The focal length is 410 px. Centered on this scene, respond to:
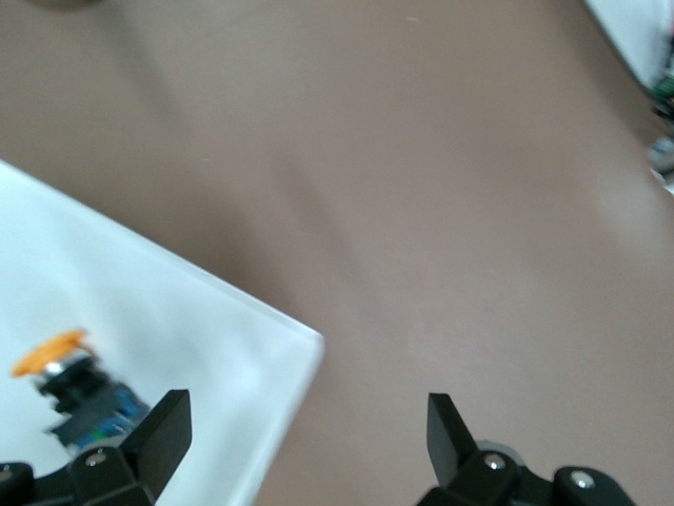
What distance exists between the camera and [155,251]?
0.26 metres

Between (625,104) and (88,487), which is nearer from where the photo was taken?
(88,487)

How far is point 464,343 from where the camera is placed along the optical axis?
46.1cm

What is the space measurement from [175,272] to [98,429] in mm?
98

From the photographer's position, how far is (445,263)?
469 millimetres

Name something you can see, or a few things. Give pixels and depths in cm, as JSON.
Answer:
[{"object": "button", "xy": [65, 382], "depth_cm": 22.7}]

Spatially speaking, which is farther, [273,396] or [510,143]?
[510,143]

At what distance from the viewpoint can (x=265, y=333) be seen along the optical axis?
260 millimetres

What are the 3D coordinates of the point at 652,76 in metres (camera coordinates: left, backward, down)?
(-0.375, -0.484, -0.213)

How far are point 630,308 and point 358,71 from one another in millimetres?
421

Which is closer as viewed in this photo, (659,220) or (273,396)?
(273,396)

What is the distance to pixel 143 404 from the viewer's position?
0.823 feet

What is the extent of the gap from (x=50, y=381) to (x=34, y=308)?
6.0 cm

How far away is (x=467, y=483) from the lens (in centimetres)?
9.6

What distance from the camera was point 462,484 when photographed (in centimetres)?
9.6

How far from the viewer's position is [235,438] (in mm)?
255

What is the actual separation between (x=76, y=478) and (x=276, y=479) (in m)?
0.40

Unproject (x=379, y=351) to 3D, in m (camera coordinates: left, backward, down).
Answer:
(-0.045, -0.460, 0.109)
